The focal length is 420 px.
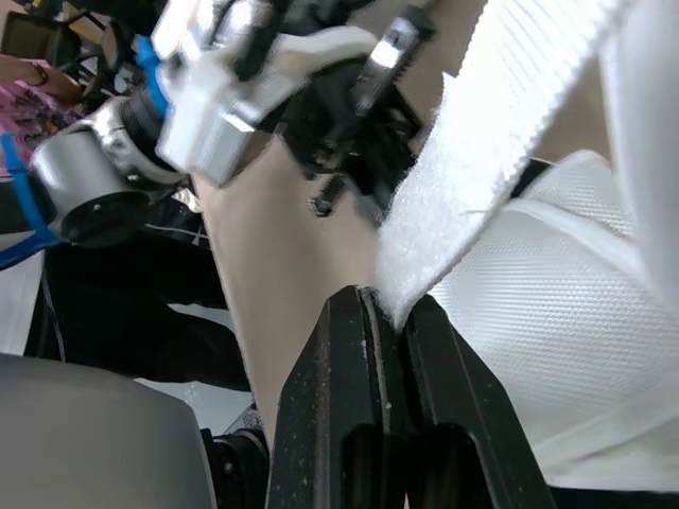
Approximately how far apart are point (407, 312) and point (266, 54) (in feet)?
0.42

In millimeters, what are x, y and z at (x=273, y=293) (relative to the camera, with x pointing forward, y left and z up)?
(297, 46, -26)

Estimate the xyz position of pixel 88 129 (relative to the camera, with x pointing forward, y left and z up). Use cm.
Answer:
(29.0, 17.6, 8.9)

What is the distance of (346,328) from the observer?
7.0 cm

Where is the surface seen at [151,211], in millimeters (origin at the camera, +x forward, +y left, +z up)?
(319, 145, 35)

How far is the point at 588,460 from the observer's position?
0.395ft

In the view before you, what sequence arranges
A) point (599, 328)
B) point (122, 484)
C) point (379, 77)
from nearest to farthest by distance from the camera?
point (599, 328), point (379, 77), point (122, 484)

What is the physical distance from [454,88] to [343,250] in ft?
0.62

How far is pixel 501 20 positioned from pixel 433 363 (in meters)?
0.05

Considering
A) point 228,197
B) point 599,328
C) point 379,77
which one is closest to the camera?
point 599,328

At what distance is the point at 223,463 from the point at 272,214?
21.0 centimetres

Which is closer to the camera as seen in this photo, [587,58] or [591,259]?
[587,58]

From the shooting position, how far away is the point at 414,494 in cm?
6.1

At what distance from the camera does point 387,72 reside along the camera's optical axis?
171 millimetres

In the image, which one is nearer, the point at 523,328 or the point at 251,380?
the point at 523,328

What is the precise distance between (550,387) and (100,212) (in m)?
0.29

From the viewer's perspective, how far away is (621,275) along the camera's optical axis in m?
0.12

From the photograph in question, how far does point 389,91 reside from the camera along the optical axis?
180mm

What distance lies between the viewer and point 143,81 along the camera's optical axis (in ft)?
0.99

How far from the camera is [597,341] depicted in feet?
0.40

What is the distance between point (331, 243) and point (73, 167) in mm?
181

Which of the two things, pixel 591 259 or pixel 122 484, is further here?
pixel 122 484

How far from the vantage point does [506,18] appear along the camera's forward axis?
0.197 feet
